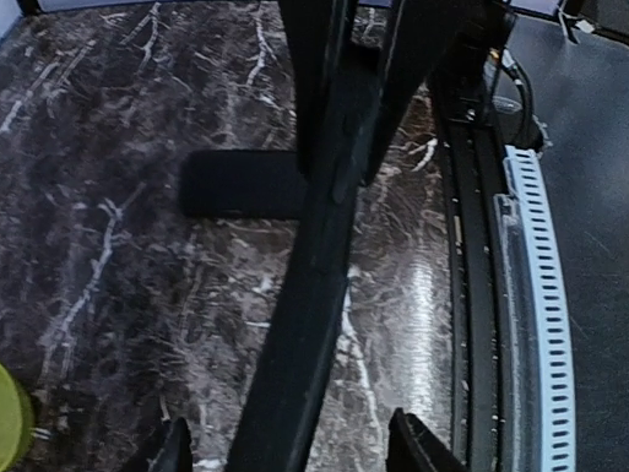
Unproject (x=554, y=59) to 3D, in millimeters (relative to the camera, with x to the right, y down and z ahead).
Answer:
(381, -267, 546)

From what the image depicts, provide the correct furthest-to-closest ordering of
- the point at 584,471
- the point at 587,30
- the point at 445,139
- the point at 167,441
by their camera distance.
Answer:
the point at 587,30, the point at 445,139, the point at 584,471, the point at 167,441

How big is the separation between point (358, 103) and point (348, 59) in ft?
0.04

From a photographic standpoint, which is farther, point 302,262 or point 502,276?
point 502,276

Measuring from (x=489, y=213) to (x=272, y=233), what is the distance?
0.727 ft

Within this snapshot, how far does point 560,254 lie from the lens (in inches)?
15.43

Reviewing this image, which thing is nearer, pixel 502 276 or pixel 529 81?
pixel 502 276

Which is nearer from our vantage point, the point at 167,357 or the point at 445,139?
the point at 167,357

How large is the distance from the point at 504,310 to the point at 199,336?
10.87 inches

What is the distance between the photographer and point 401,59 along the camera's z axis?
0.299 feet

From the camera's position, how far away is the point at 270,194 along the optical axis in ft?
1.31

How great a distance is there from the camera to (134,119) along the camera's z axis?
0.45 metres

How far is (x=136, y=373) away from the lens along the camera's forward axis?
0.32m

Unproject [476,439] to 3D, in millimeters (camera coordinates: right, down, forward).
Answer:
(139, 172, 311)

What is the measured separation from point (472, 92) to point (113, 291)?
17.97 inches

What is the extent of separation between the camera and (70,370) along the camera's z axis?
1.044 ft

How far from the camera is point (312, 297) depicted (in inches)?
3.03

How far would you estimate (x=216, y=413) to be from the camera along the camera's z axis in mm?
315

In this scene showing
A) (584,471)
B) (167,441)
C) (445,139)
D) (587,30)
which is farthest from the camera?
(587,30)

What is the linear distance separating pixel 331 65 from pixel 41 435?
14.92 inches

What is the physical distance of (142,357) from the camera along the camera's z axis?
33.1 cm

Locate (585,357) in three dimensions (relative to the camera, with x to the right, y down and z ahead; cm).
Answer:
(26.5, 11.9, 34.2)

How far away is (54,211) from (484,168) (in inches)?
18.57
